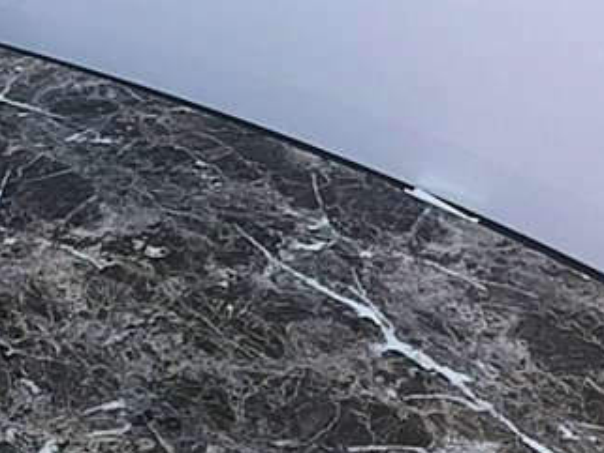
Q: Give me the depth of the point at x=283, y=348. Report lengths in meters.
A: It's roughly 0.373m from the lens.
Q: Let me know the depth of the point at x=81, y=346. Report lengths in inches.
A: 14.2in.
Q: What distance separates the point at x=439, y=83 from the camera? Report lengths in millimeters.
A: Around 481mm.
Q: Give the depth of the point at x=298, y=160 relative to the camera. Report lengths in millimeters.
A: That's 527mm.
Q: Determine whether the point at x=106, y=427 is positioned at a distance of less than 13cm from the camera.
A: No
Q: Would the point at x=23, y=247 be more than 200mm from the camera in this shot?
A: Yes
